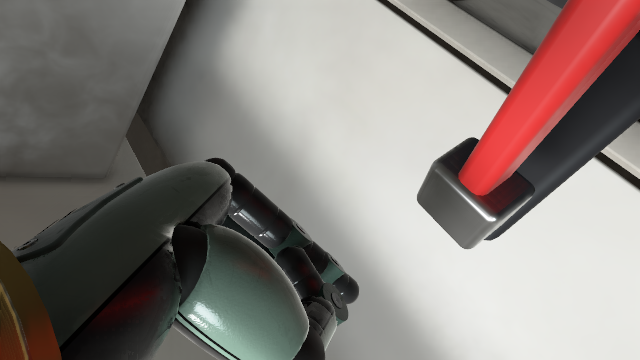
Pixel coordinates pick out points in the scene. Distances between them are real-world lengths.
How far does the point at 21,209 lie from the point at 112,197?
0.78 m

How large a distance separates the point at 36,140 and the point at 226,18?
0.52 m

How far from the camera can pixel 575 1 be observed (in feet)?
0.18

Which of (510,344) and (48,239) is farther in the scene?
(510,344)

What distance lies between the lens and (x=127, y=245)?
0.06 metres

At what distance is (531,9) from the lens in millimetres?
288

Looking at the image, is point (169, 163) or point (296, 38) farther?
point (169, 163)

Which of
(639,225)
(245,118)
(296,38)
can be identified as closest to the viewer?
(639,225)

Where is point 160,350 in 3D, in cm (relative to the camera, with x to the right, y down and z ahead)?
(-28.3, 30.2, 60.9)

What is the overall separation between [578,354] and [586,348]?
13mm

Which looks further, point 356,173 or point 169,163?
point 169,163

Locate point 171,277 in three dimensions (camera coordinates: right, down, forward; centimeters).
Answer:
(-2.9, 1.9, 6.6)

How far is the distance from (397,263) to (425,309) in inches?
3.43

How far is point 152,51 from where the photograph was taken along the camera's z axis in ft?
2.22

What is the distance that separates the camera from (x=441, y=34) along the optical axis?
1.485 ft

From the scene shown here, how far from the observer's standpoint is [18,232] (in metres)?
0.62

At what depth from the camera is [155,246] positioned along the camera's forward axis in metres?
0.07

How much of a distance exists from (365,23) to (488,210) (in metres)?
0.64

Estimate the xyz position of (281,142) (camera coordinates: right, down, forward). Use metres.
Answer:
(-0.087, -0.085, 0.778)

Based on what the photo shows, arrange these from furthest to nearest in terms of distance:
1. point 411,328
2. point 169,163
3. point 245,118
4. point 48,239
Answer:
1. point 169,163
2. point 245,118
3. point 411,328
4. point 48,239

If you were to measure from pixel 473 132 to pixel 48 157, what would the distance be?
2.682 feet

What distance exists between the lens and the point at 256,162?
2.704 feet

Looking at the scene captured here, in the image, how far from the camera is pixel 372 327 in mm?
640
